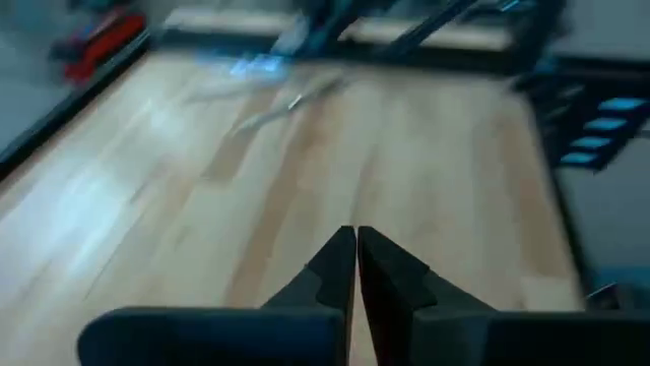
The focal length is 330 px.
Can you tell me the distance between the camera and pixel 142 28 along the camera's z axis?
1.954 m

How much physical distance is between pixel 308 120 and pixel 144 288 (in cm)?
32.6

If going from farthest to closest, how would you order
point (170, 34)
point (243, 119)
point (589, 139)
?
point (170, 34), point (589, 139), point (243, 119)

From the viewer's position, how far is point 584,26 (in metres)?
0.571

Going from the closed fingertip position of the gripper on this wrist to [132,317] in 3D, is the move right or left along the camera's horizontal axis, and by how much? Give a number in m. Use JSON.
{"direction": "left", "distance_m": 0.030}

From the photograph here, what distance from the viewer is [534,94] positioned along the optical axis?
56.6 centimetres

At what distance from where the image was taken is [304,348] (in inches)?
1.36

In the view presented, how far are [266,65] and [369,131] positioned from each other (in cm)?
27.5

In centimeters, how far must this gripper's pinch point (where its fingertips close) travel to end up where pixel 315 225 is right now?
29.1

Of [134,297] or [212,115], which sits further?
[212,115]

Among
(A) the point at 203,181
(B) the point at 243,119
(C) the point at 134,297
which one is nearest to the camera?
(C) the point at 134,297

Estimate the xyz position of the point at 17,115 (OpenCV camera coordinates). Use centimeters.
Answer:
(-193.0, -44.1, 203.1)

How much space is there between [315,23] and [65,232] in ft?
1.646

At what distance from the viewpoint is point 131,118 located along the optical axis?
550 mm

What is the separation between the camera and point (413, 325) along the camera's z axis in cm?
5.8

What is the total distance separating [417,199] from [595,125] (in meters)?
0.427

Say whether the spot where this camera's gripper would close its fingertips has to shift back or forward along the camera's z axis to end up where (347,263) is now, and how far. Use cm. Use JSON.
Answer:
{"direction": "back", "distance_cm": 3.3}

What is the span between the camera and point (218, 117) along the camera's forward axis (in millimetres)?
544

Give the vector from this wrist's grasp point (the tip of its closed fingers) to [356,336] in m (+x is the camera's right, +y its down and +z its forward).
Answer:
(0.018, 0.124, 0.203)

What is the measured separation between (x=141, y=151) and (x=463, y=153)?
18.81 inches

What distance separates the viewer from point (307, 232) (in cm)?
39.1

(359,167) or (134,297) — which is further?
(359,167)

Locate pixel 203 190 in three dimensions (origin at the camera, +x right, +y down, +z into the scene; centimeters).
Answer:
(-16.5, 0.6, 43.9)

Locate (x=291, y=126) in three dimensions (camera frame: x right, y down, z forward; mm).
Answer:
(-56, -94, 522)

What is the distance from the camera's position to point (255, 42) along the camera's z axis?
69.0 cm

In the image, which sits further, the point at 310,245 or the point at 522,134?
the point at 522,134

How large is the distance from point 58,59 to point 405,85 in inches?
75.46
